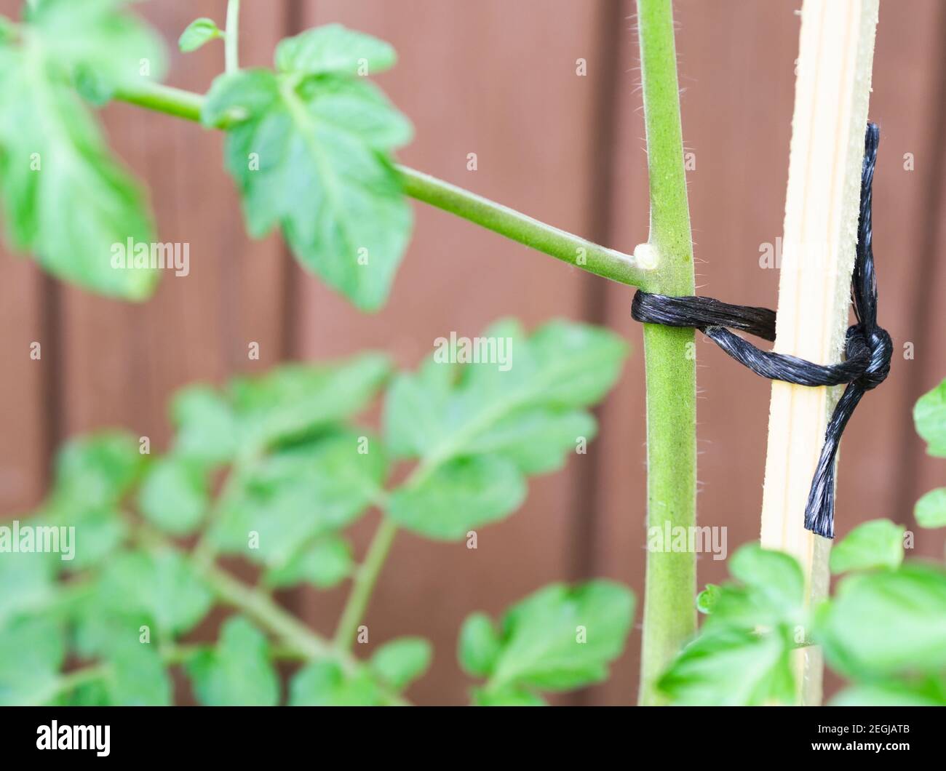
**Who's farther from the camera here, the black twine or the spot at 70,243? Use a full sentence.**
In this photo, of the black twine and the spot at 70,243, the more distant one is the black twine.

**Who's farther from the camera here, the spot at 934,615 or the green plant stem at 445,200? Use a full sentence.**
In this photo, of the spot at 934,615 and the green plant stem at 445,200, the more distant one is the green plant stem at 445,200.

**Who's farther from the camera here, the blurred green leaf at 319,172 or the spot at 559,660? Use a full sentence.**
In this photo, of the blurred green leaf at 319,172 and the spot at 559,660, the more distant one is the spot at 559,660.

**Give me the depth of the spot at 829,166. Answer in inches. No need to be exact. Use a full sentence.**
In camera coordinates, the spot at 829,166 has a depth of 9 in.

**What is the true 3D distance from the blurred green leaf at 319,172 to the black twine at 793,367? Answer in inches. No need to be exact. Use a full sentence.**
The vector from the blurred green leaf at 319,172 to the black twine at 793,367 has a length of 4 in.

